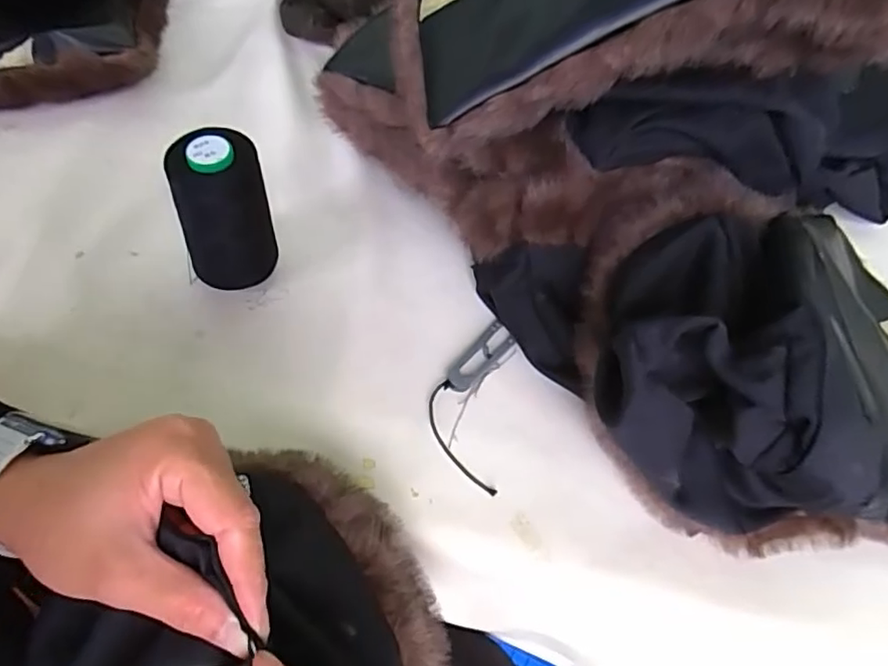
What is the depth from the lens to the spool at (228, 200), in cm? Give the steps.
Edges: (201, 128), (247, 290)
Physical size parallel to the image plane ≈ 11.8 cm
Size in pixels = √((247 − 201)² + (290 − 128)²) = 168 px
Focal length ≈ 600 px
Distance from the camera = focal length × physical size / size in pixels = 600 × 11.8 / 168 = 42.1 cm
